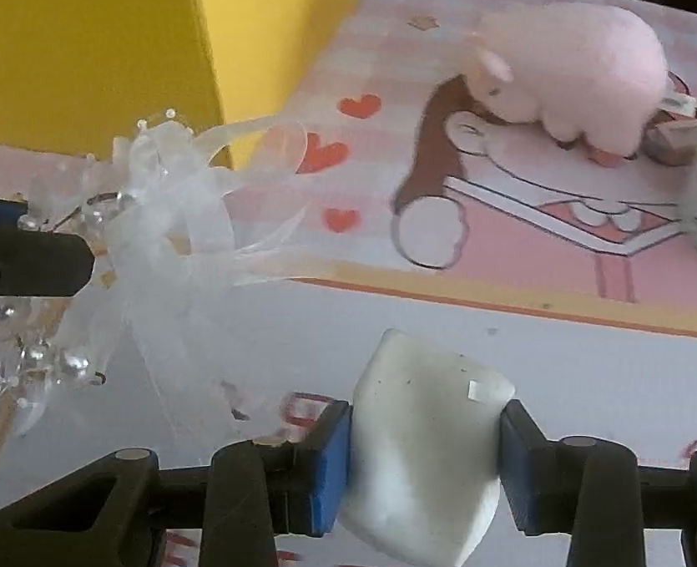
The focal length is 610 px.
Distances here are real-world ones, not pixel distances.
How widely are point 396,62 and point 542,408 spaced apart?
0.246 m

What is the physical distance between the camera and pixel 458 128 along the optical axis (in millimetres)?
335

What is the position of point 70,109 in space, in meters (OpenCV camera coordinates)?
(-0.154, -0.092, 0.308)

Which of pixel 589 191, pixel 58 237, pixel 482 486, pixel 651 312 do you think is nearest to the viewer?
pixel 482 486

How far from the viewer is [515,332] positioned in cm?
25.2

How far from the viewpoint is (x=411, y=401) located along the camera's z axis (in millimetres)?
139

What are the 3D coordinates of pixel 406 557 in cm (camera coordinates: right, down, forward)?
(1.2, 6.1, 12.8)

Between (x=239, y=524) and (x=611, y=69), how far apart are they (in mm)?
277

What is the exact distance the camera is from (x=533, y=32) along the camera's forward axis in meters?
0.287

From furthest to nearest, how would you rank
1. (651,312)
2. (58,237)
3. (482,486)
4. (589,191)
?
(589,191) → (651,312) → (58,237) → (482,486)

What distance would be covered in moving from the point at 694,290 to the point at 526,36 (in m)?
0.151

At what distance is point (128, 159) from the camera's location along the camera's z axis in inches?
6.28

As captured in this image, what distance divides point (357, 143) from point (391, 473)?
231mm

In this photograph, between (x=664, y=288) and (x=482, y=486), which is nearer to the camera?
(x=482, y=486)

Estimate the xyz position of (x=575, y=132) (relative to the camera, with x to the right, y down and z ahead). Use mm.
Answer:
(120, -81, 309)

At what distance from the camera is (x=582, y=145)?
0.324 metres

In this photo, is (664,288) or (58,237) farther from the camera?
(664,288)

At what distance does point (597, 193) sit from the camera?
11.83 inches

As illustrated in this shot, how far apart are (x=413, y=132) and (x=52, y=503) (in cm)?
29.4

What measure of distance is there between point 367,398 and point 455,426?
0.021 meters

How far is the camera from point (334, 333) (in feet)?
0.843

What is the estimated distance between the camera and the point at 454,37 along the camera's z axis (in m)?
0.399

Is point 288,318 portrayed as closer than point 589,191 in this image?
Yes
